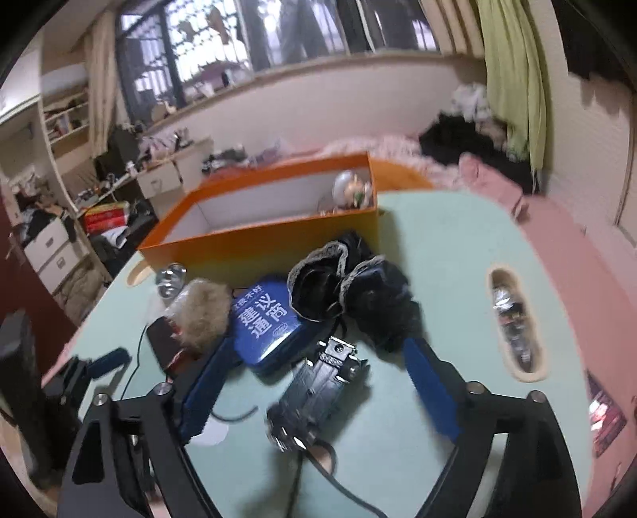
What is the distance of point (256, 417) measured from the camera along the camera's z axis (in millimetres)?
143

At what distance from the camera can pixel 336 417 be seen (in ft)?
0.44

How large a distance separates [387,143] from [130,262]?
39.49 inches

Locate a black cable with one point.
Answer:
[240,417]

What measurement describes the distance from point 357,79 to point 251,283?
1.39m

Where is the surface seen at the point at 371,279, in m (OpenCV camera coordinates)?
(0.032, 0.005, 0.147)

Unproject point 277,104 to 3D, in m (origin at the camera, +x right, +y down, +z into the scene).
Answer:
(-0.244, -1.003, 1.228)

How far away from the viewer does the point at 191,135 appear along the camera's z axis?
4.609 feet

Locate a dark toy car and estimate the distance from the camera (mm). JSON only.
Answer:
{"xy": [319, 393], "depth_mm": 126}

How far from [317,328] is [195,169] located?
61.35 inches

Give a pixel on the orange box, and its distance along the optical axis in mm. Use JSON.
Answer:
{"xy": [259, 243], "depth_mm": 194}

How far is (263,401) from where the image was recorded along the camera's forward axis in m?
0.15

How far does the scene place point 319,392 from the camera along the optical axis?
0.13 meters

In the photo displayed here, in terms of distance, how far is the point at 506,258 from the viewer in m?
0.19

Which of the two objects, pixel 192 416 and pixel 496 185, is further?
pixel 496 185

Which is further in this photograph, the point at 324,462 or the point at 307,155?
the point at 307,155

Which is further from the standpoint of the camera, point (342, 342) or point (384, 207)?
point (384, 207)

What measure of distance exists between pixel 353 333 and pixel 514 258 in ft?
0.59

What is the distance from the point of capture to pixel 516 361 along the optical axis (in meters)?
0.12

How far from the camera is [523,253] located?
0.19 m
